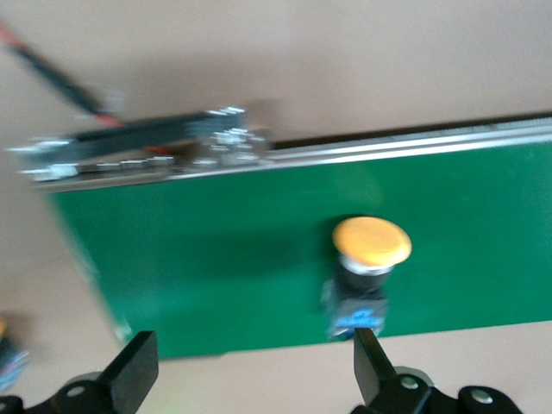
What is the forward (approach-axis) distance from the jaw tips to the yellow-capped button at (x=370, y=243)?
3.5 centimetres
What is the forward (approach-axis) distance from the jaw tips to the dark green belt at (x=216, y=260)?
5.3 centimetres
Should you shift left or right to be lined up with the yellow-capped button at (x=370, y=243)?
Right
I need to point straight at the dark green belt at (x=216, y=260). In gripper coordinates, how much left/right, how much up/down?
Left by 3.0 centimetres and up by 2.6 centimetres
